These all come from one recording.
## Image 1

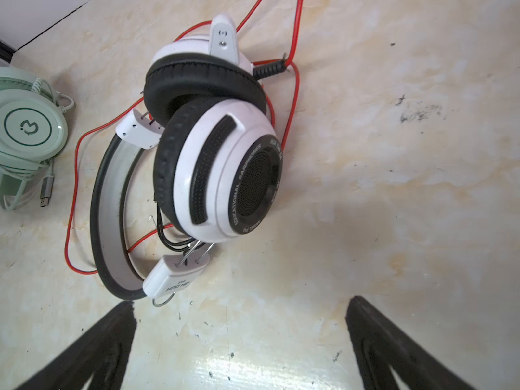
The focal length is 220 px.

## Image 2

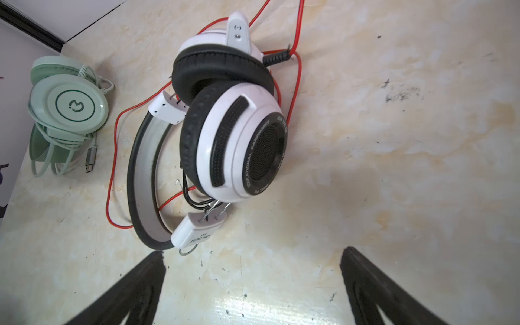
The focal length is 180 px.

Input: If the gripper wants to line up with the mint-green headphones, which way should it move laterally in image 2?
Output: left
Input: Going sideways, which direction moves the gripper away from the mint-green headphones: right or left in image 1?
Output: right
